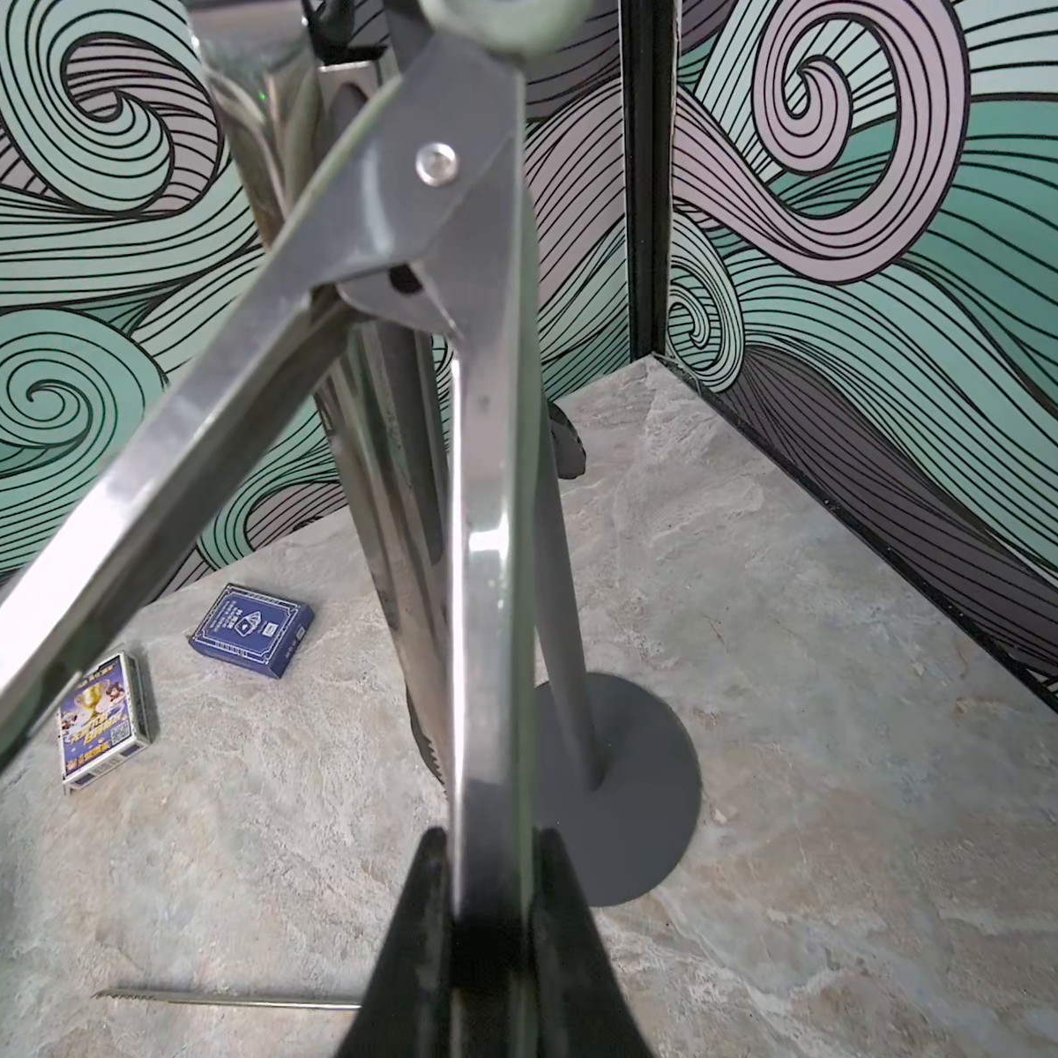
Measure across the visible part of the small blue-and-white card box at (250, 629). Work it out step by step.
Physical size ~ 6.2 cm
Edges: (239, 665), (262, 593)
Size in pixels = sqrt((262 - 239)**2 + (665 - 593)**2) = 76 px
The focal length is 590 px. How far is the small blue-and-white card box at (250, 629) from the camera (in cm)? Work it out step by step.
Distance from the camera = focal length * physical size / size in pixels = 590 * 6.2 / 76 = 48.1 cm
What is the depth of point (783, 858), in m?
0.36
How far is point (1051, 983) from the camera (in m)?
0.31
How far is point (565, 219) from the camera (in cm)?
57.9
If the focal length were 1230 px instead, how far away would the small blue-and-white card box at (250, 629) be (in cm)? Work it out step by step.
Distance from the camera = focal length * physical size / size in pixels = 1230 * 6.2 / 76 = 100.3 cm
